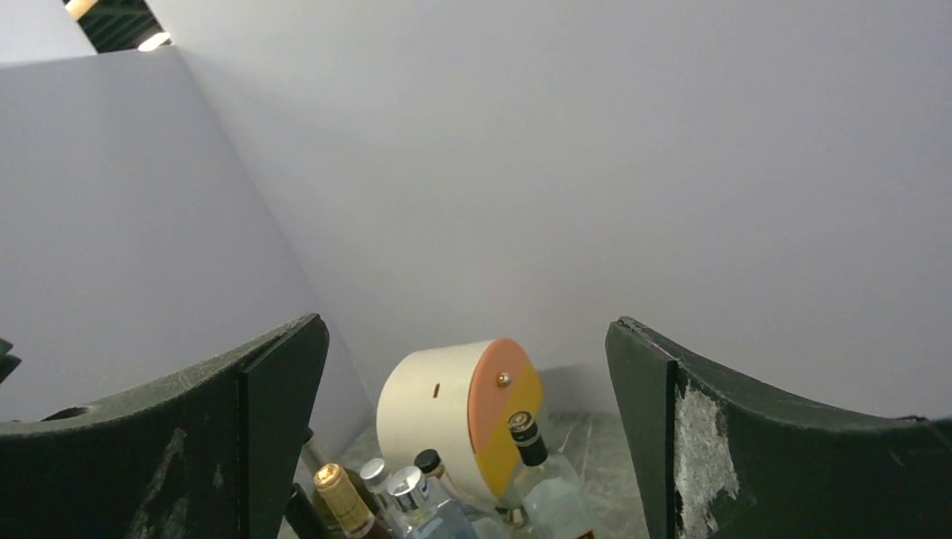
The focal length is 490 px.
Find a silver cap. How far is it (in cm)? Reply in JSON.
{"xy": [408, 489], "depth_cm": 42.5}
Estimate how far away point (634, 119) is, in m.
0.642
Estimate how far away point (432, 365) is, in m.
0.729
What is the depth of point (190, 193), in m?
0.904
